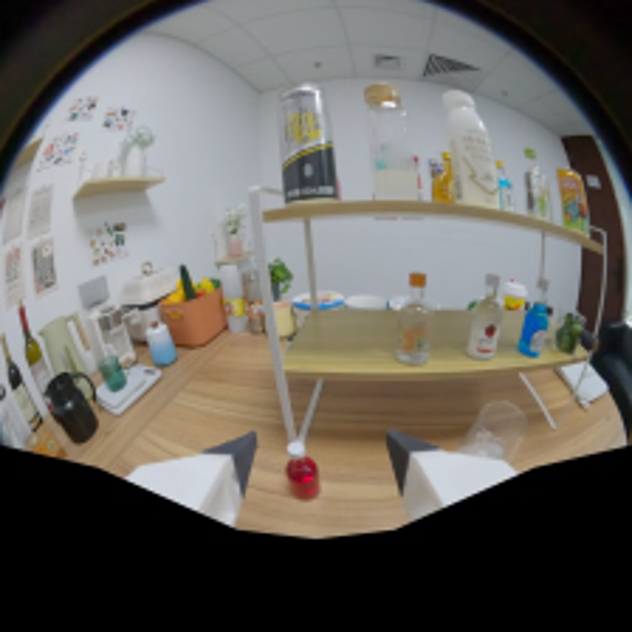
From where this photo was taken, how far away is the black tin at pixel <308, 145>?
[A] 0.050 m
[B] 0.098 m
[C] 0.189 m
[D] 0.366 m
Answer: C
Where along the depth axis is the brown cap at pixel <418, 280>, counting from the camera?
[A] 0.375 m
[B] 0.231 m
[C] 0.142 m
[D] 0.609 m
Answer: B
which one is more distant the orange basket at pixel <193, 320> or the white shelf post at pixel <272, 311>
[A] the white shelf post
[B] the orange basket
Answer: B
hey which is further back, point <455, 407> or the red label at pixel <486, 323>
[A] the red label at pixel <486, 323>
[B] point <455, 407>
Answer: B
